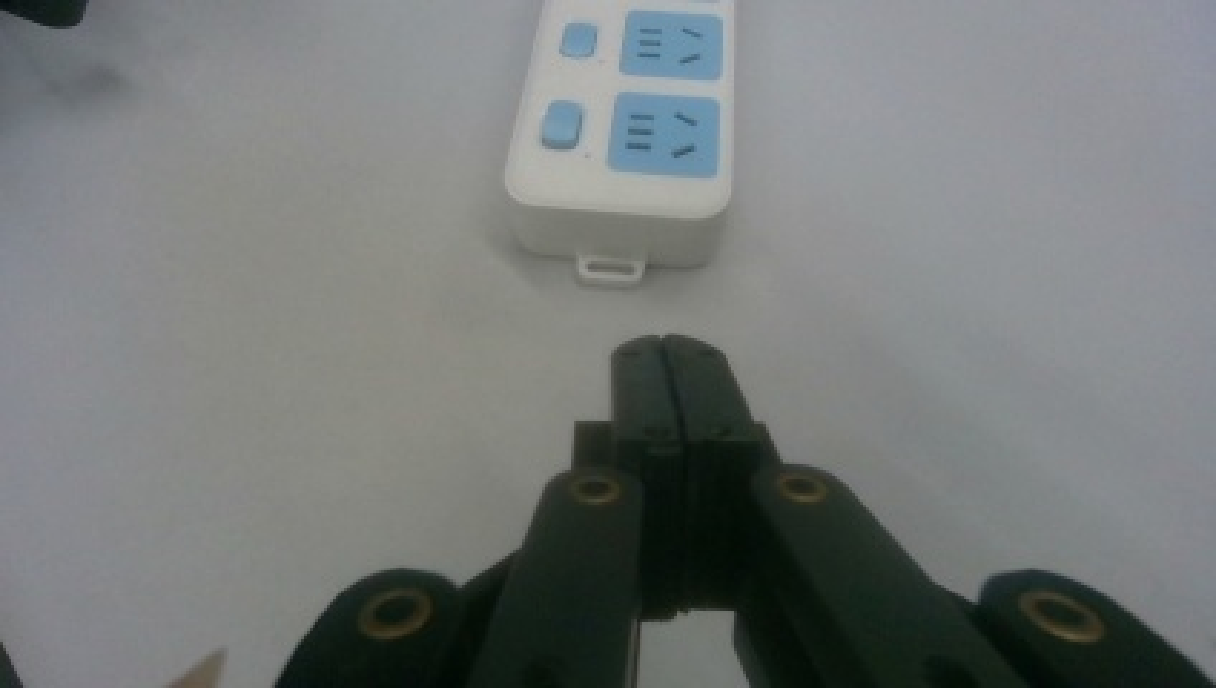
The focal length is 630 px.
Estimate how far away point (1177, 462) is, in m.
0.183
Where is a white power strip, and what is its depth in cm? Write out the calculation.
Position in the image: (623, 141)
Edges: (511, 143), (732, 143)
Span in pixels = 732 - 511 = 221 px
True span: about 7.0 cm
Depth = focal length * true span / span in pixels = 630 * 7.0 / 221 = 20.0 cm
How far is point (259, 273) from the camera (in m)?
0.210
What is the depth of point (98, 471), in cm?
17.9
